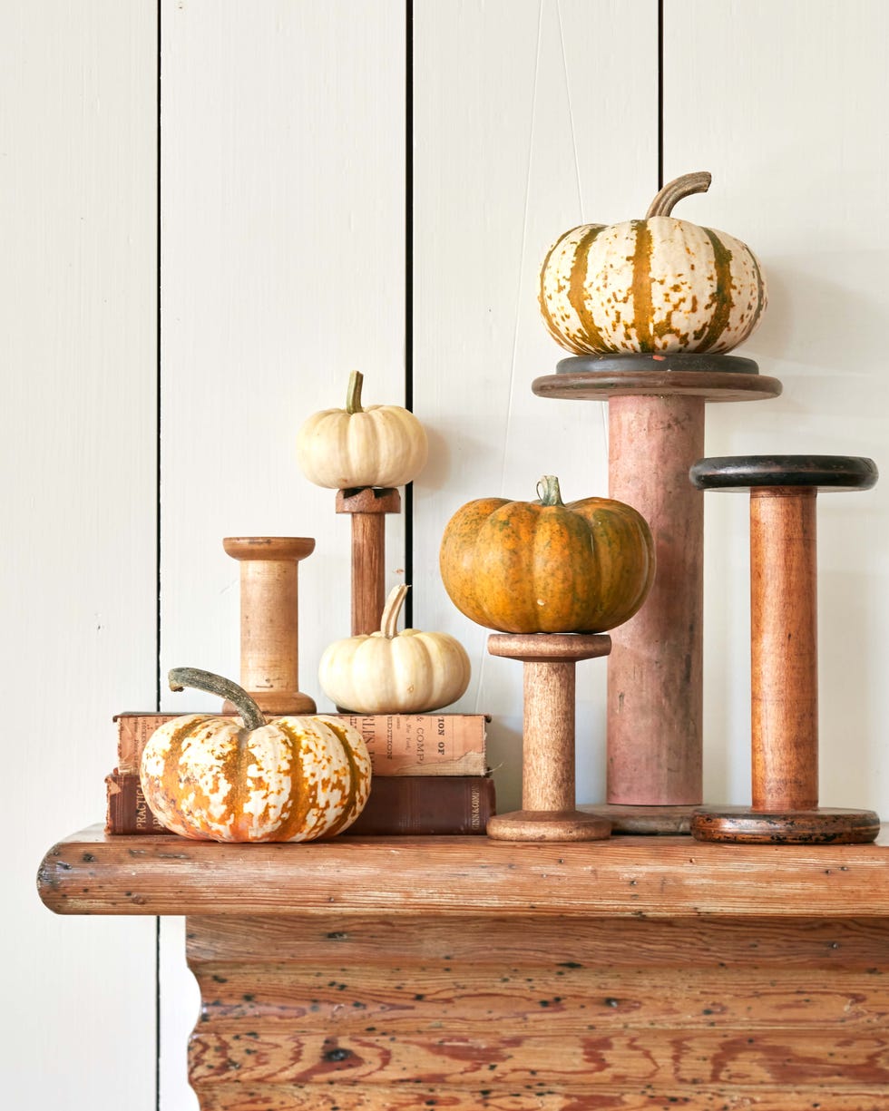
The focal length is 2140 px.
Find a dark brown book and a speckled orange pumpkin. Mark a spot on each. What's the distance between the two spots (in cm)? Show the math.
Dark brown book: at (372, 821), depth ~ 112.0 cm
Speckled orange pumpkin: at (253, 772), depth ~ 105.3 cm
Difference across the image ~ 6.5 cm
Depth difference = 112.0 - 105.3 = 6.7 cm
Straight-line distance = sqrt(difference across the image**2 + depth difference**2) = sqrt(6.5**2 + 6.7**2) = 9.3 cm
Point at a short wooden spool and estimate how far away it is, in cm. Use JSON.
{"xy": [784, 649], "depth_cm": 110.3}
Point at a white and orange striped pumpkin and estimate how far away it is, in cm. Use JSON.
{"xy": [652, 283], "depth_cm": 111.9}
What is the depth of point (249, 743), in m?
1.067
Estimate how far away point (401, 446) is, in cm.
117.7
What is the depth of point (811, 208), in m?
1.239
